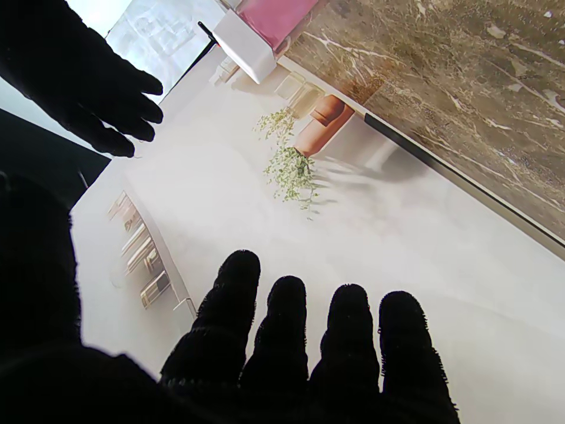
**So how far away from us is pixel (541, 229) in this picture? Tell me briefly.**
The camera sees pixel (541, 229) at a depth of 51.9 centimeters.

**How far is pixel (262, 125) to pixel (303, 197)? Tell me briefly.**
A string stretched from pixel (262, 125) to pixel (303, 197) would measure 27.5 centimeters.

**Depth estimate for pixel (547, 338), please. Tell me briefly.**
The range from the camera to pixel (547, 338) is 50.3 centimeters.

**Measure the straight-line distance from pixel (396, 114) to pixel (547, 338). Tell me briefly.**
The straight-line distance between pixel (396, 114) and pixel (547, 338) is 40.6 centimeters.

**Could you figure out which of pixel (303, 197) and pixel (396, 114) is farther away? Tell me briefly.**
Given pixel (303, 197) and pixel (396, 114), the farther one from the lens is pixel (303, 197).

**Estimate depth: pixel (401, 144). Tell me briefly.**
Pixel (401, 144) appears at a camera distance of 66.7 centimeters.

**Straight-line distance, pixel (401, 144) to pixel (541, 229)? Tell me briefly.**
Going straight from pixel (401, 144) to pixel (541, 229) covers 26.9 centimeters.

